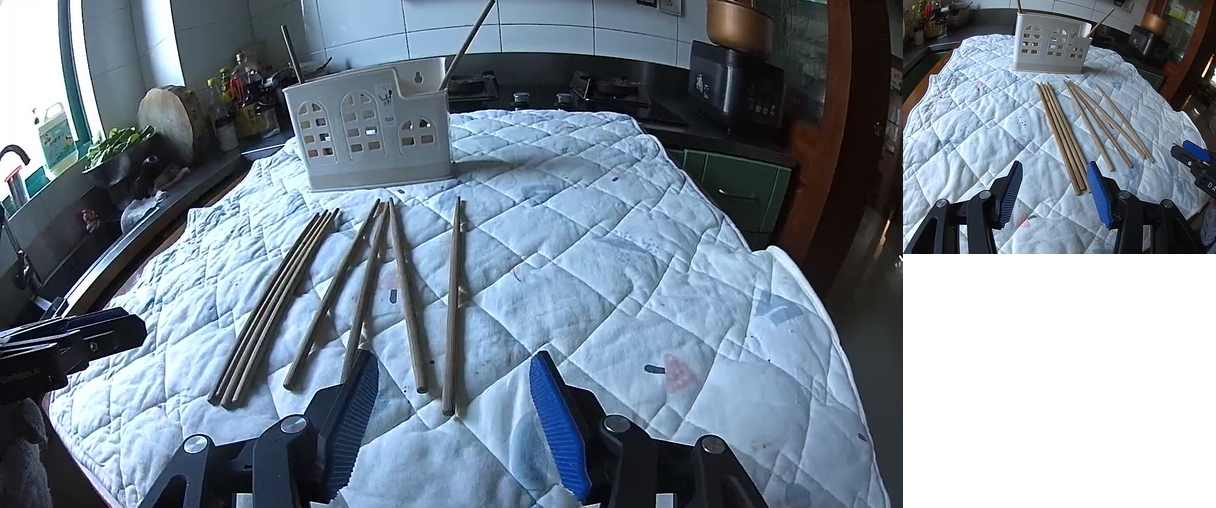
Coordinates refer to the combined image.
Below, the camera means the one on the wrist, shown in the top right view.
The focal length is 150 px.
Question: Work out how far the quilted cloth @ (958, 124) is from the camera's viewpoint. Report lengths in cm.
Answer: Close to 20.9 centimeters.

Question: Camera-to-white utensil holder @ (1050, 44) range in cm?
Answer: Roughly 32.8 centimeters from the viewpoint.

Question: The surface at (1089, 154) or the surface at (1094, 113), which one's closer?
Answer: The surface at (1089, 154), by the look of it.

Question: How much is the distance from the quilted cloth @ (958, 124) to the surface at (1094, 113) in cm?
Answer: Around 24.3 centimeters.

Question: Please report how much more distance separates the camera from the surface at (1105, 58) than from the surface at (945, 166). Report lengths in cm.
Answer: It's 43.7 centimeters deeper.

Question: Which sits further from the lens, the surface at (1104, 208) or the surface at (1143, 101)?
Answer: The more distant is the surface at (1143, 101).

